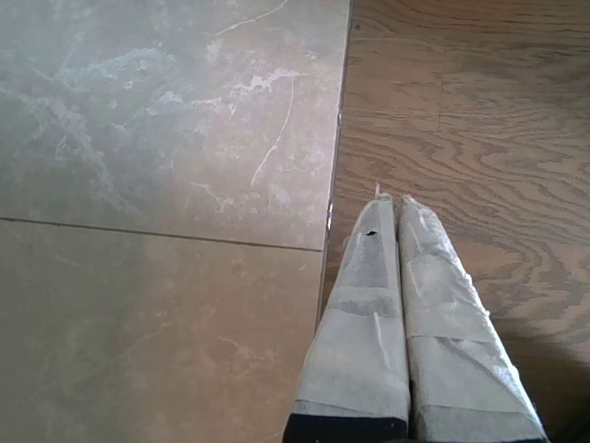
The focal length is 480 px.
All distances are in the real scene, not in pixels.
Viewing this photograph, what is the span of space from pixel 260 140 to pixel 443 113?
0.24 metres

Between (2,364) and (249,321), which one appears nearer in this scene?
(249,321)

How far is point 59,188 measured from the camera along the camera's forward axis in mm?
657

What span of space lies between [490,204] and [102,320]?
0.52 meters

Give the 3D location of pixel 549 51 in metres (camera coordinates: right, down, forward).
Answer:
(0.343, -0.228, 0.604)

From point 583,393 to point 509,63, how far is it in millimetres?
440

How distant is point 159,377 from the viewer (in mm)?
609

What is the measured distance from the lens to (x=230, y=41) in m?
0.66

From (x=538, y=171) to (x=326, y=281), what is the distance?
1.022ft

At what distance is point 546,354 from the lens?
0.56 metres

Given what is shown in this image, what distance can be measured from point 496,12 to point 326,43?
234 millimetres

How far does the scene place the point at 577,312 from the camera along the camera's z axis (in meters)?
0.56

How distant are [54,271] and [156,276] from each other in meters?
0.13

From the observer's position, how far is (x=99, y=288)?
24.93 inches

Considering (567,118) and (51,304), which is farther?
(51,304)

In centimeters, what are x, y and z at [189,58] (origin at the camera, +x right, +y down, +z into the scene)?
(-13.7, -21.6, 66.1)

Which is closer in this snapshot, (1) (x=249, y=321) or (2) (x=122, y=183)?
(1) (x=249, y=321)

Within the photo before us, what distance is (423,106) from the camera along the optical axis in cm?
61.7

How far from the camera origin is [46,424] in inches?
24.64

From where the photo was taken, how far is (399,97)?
622 mm

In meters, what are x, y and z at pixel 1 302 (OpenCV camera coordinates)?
(-0.373, 0.105, 0.653)
